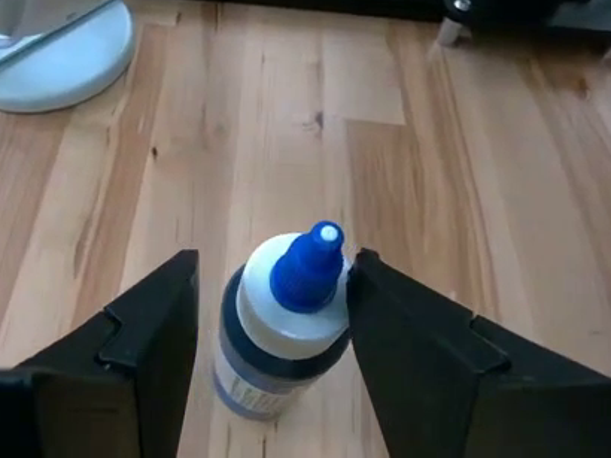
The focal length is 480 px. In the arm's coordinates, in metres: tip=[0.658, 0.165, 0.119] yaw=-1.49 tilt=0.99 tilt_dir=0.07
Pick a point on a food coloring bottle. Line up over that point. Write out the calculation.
Food coloring bottle: at (277, 331)
Going straight down, the gripper lands at: (282, 278)
Offset right in the image: about -0.002 m
Offset up in the image: about -0.010 m
Image right, in the arm's axes = (cos(yaw), sin(yaw)) = (cos(-1.49), sin(-1.49)) = (0.081, -0.997)
Image up, in the arm's axes = (-sin(yaw), cos(yaw)) = (0.997, 0.081)
Move = offset right * image right + offset up * image up = -0.002 * (0.081, -0.997) + (-0.010) * (0.997, 0.081) = (-0.010, 0.001) m
Goal = tip + move = (0.658, 0.165) + (-0.010, 0.001) = (0.648, 0.166) m
Distance to move = sqrt((-0.010)^2 + 0.001^2) = 0.010 m
Lined up already (within 0.02 m)? 0.010 < 0.02, so yes
